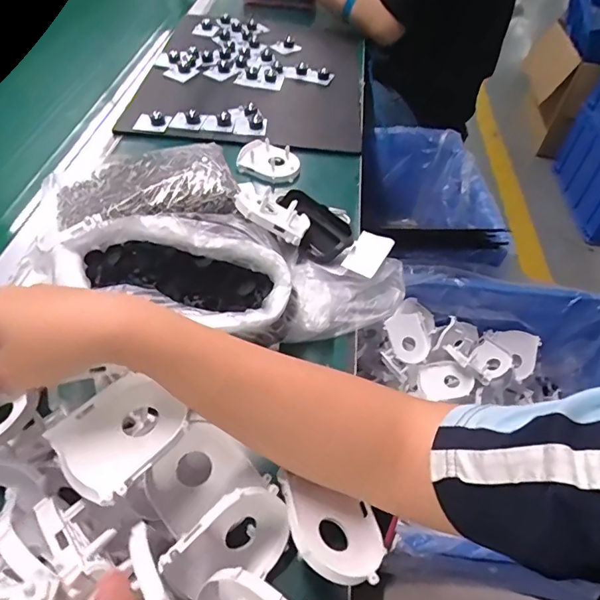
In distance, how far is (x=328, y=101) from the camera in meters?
0.79

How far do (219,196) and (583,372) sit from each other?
659 millimetres

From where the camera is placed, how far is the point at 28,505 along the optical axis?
0.971 ft

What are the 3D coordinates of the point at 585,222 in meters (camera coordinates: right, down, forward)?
(0.957, -0.261, 1.561)

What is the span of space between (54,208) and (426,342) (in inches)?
21.57

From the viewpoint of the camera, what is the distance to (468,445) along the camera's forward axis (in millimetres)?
263

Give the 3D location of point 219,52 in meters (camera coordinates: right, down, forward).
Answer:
(-0.140, -0.429, 0.808)

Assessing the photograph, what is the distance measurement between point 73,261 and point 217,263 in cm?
13.2

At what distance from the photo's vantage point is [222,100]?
2.478ft

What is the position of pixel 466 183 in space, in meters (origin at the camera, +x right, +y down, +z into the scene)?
(0.329, -0.231, 0.923)

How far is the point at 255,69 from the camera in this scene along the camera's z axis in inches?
30.53

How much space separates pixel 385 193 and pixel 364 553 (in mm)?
924

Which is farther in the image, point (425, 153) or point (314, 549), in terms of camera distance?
point (425, 153)

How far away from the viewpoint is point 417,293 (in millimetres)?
740

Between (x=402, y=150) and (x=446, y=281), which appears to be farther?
(x=402, y=150)

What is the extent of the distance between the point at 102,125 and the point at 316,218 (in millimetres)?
366

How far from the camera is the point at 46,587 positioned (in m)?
0.23

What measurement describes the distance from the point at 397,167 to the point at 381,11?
0.31 meters

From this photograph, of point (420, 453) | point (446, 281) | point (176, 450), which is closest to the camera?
point (420, 453)

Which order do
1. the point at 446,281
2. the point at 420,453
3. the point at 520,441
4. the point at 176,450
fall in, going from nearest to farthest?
the point at 520,441 < the point at 420,453 < the point at 176,450 < the point at 446,281

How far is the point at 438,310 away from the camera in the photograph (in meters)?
0.77

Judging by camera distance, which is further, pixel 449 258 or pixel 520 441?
pixel 449 258

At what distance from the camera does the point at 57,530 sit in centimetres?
26.0
